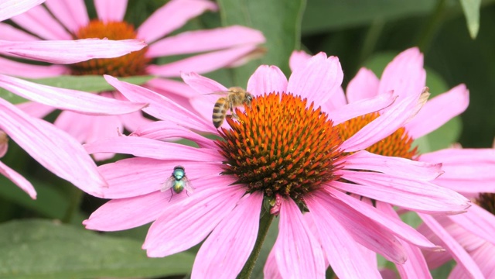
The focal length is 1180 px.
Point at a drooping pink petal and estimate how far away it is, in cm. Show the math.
Location: (152, 149)
Opposite edges: (84, 145), (223, 159)
Apparent span = sqrt((223 - 84)^2 + (159 - 145)^2) = 140 px
Real span: about 3.6 cm
Distance from the camera = focal length * real span / apparent span = 1180 * 3.6 / 140 = 30.3 cm
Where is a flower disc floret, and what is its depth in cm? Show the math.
Location: (281, 146)
Opposite edges: (218, 140), (342, 153)
Apparent span = sqrt((342 - 218)^2 + (153 - 140)^2) = 125 px
Real span: about 3.4 cm
Distance from the camera = focal length * real span / apparent span = 1180 * 3.4 / 125 = 32.1 cm
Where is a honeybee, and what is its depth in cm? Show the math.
Location: (230, 104)
Opposite edges: (212, 118), (244, 90)
Apparent span = sqrt((244 - 212)^2 + (118 - 90)^2) = 43 px
Real span: about 1.2 cm
Distance from the camera = focal length * real span / apparent span = 1180 * 1.2 / 43 = 32.9 cm
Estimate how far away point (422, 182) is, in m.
0.306
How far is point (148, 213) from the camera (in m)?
0.295
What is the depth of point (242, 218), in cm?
30.0
